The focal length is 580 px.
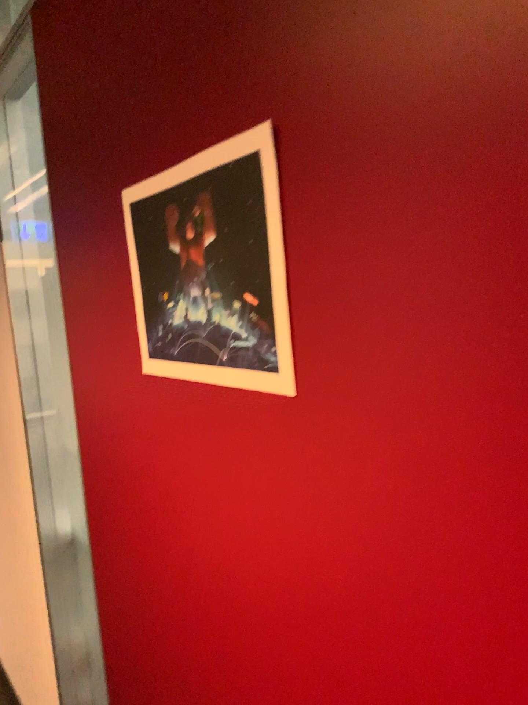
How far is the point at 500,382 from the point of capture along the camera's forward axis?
0.42 meters

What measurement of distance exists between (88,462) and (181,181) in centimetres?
68

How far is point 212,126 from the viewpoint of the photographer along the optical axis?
2.23ft

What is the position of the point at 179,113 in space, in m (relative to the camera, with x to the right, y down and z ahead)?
(-0.11, -0.29, 0.74)

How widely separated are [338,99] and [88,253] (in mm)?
671

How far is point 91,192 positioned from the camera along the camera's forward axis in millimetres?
1017

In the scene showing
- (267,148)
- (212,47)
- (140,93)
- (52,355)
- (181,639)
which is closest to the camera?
(267,148)

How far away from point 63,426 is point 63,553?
0.38 meters

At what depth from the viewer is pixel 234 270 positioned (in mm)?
673

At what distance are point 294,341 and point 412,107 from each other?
250 millimetres

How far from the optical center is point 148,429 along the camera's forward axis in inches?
37.0

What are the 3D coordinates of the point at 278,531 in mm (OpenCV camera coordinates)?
(17, 215, 673)

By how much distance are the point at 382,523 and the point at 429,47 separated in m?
0.40

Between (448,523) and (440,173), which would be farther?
(448,523)

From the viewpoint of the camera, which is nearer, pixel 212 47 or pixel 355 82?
pixel 355 82

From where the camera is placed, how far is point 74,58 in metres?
1.00

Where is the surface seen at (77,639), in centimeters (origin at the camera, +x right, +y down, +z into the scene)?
(-55, 87, 174)

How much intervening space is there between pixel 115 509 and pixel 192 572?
0.99 ft

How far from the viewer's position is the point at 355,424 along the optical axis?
549 mm

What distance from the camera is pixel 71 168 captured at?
1.08 metres

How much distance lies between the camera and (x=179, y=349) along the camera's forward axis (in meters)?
0.81

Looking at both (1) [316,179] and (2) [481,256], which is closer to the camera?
(2) [481,256]

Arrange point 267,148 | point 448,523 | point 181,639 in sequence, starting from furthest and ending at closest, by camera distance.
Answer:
point 181,639
point 267,148
point 448,523
